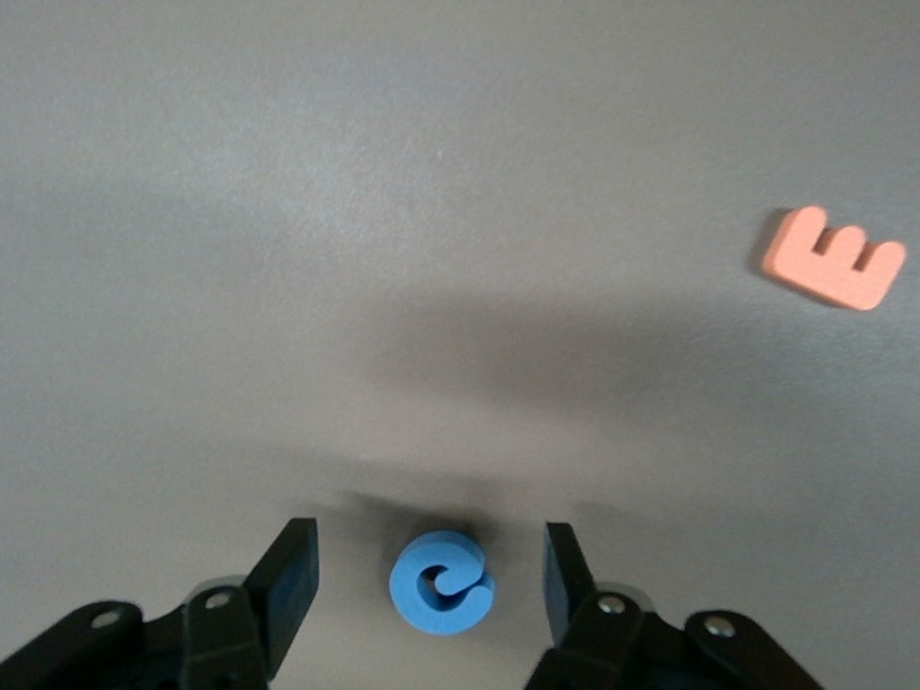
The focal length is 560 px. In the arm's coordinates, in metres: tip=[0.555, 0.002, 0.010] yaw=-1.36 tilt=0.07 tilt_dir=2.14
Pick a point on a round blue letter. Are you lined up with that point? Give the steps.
Round blue letter: at (442, 584)
Spot straight below the gripper: (433, 548)
Offset right in the picture ≈ 0.003 m
Offset up in the picture ≈ -0.012 m
Picture right, in the arm's axes = (cos(yaw), sin(yaw)) = (cos(-1.36), sin(-1.36)) = (0.209, -0.978)
Picture up, in the arm's axes = (-sin(yaw), cos(yaw)) = (0.978, 0.209)
Move = offset right * picture right + offset up * picture up = 0.003 * (0.209, -0.978) + (-0.012) * (0.978, 0.209) = (-0.011, -0.005) m
Target = tip + move = (0.555, 0.002) + (-0.011, -0.005) = (0.544, -0.003) m
Distance to move = sqrt((-0.011)^2 + (-0.005)^2) = 0.012 m
Lined up (within 0.02 m)? 0.012 < 0.02, so yes
